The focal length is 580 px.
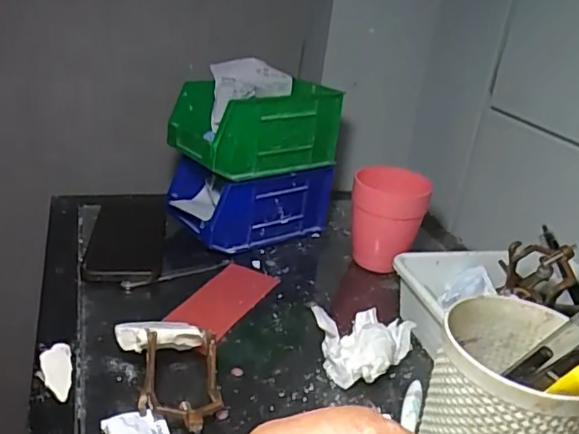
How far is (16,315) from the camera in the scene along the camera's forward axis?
866mm

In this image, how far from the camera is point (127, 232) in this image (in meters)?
0.705

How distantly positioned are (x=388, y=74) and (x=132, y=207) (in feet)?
1.296

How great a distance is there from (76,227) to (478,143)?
0.488 metres

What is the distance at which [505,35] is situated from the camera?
2.163ft

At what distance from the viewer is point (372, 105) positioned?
2.692ft

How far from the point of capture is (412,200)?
591 mm

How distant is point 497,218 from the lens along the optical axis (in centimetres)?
75.2

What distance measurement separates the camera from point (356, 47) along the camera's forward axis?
2.490ft

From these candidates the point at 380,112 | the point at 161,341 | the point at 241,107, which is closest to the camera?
the point at 161,341

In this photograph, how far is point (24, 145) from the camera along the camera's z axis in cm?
73.0

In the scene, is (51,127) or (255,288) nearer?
(255,288)

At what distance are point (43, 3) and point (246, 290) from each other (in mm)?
372

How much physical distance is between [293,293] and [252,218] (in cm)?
9.9

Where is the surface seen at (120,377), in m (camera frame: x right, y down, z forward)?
(-0.131, 0.124, 0.438)

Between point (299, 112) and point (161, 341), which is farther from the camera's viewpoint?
point (299, 112)

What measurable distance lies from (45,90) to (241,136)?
0.855 feet

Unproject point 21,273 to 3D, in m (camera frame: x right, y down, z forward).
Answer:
(-0.396, 0.084, 0.827)

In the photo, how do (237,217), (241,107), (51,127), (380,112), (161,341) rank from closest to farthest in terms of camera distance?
(161,341)
(241,107)
(237,217)
(51,127)
(380,112)

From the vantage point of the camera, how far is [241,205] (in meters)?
0.607

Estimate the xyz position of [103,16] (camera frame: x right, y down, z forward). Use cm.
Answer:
(-19.9, -21.4, 60.2)

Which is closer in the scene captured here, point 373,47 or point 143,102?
point 143,102

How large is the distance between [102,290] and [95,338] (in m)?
0.070
